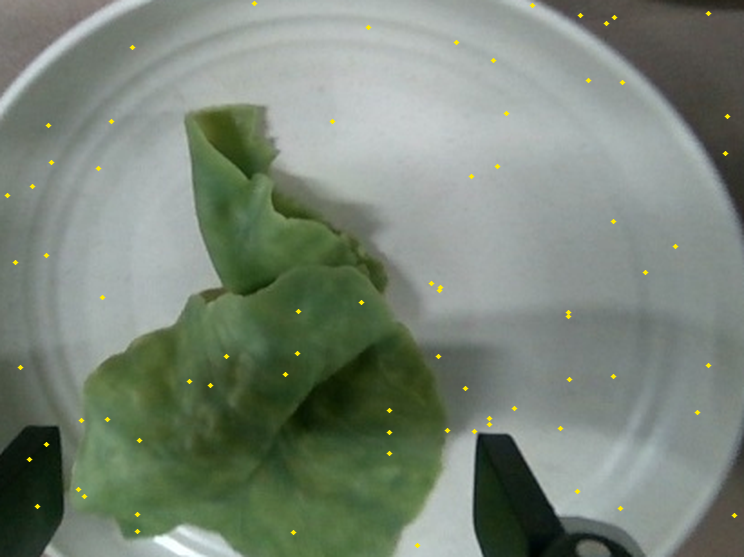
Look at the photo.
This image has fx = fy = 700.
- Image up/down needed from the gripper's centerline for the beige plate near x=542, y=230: Up
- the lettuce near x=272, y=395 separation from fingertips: 1.6cm
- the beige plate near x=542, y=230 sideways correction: Right by 6.6cm
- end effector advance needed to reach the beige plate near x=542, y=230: 1.2cm
